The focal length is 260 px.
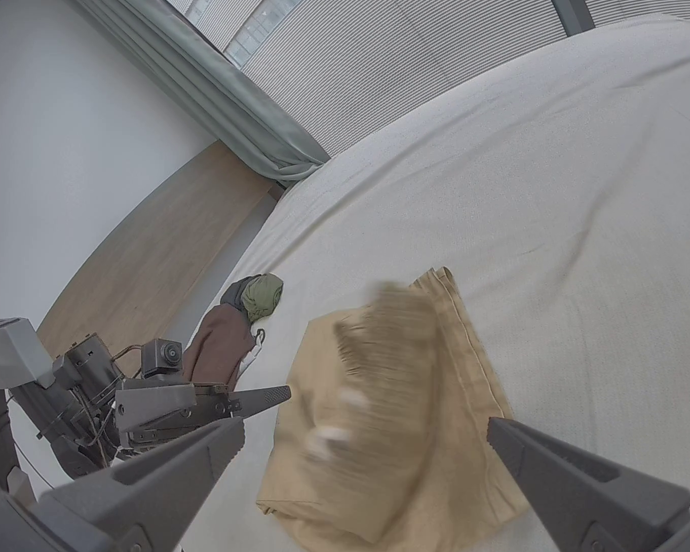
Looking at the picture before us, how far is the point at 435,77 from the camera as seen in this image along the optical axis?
935mm

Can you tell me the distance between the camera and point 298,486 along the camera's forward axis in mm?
173

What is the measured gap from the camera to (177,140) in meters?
1.111

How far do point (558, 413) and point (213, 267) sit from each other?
3.865 ft

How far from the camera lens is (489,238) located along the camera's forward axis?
26.9 centimetres

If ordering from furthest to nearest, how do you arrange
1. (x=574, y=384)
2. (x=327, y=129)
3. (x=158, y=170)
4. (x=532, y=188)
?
(x=327, y=129), (x=158, y=170), (x=532, y=188), (x=574, y=384)

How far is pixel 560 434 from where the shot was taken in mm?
119

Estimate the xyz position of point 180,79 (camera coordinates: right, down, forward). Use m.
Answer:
(-0.810, -0.957, 0.989)

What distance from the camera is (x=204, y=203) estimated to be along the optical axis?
1.108m

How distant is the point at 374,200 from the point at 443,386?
430 millimetres

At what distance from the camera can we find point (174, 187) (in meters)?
1.024

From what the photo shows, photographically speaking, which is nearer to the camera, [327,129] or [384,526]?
[384,526]

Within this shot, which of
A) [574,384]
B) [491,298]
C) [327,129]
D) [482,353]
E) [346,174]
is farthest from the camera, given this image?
[327,129]

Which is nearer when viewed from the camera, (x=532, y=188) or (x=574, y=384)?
(x=574, y=384)

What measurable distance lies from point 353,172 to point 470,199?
0.544m

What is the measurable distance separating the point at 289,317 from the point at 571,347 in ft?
1.388

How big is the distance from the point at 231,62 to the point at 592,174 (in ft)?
4.905

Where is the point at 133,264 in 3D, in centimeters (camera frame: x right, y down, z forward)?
(-78.8, -5.3, 83.3)

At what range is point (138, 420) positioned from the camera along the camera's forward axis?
0.119 m

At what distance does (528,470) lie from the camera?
2.11 inches

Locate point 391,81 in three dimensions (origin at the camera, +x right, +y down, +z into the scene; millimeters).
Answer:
(193, -864, 999)

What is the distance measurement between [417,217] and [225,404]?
35.4 centimetres
